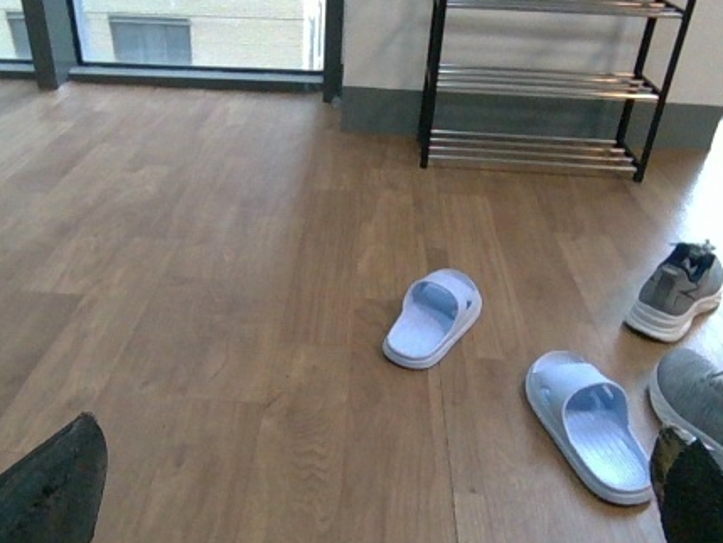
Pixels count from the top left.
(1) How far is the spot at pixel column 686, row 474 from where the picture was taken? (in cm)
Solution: 9.1 cm
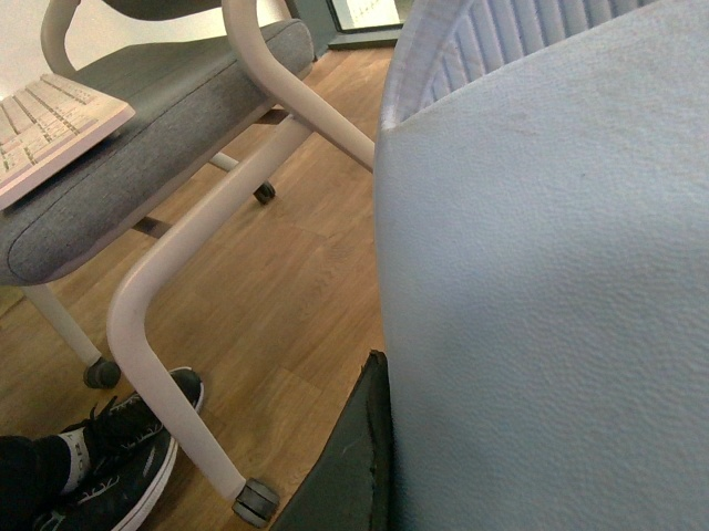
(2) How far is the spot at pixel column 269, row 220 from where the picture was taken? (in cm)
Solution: 103.9 cm
